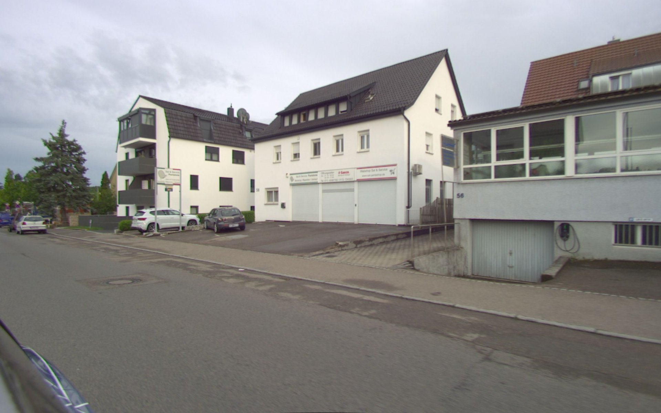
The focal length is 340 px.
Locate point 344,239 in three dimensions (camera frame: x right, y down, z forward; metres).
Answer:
(0.83, 1.49, 15.32)

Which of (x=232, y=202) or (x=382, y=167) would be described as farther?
(x=232, y=202)

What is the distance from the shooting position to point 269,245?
47.7 ft

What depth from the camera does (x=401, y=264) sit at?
9.74 meters

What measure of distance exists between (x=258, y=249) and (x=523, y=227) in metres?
9.75

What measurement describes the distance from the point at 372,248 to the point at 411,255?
7.25 feet

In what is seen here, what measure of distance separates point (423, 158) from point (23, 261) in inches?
793

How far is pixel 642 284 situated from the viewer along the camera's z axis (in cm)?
700

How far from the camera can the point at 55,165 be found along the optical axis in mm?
39390

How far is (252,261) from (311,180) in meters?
14.6

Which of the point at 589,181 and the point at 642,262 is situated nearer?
the point at 642,262

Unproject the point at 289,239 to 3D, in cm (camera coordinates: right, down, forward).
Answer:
(-171, 158, 1624)

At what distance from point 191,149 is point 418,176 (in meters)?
21.1

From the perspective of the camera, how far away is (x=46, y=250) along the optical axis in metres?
15.5

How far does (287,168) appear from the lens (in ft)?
87.6

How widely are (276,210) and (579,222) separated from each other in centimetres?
2070

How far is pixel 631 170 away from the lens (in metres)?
9.91

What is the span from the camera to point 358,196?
22.5 meters

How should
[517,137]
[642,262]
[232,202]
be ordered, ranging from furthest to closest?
[232,202], [517,137], [642,262]

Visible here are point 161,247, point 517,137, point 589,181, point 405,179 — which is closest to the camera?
point 589,181

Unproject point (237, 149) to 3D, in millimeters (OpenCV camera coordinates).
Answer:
(-9076, -5608, 35305)

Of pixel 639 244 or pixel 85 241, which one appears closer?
pixel 639 244

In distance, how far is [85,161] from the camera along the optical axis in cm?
4340
